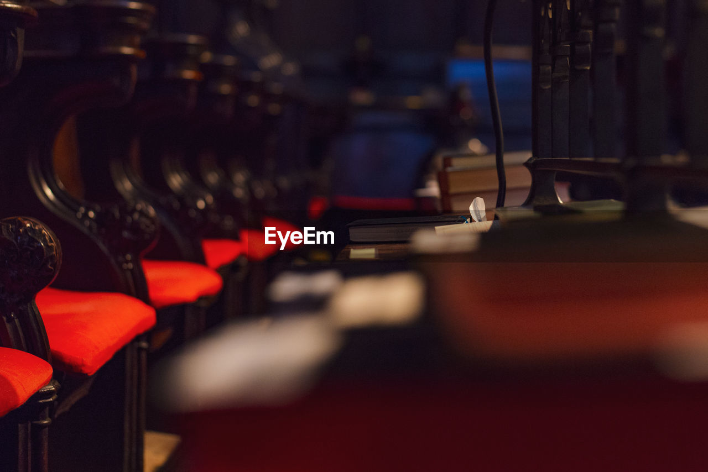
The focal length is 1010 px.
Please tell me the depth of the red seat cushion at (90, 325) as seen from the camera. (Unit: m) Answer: approx. 3.557 m
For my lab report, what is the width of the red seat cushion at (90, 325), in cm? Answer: approx. 39.1 cm
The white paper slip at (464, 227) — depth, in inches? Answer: approx. 78.1 in
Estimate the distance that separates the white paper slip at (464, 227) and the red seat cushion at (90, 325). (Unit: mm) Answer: approx. 1971 mm
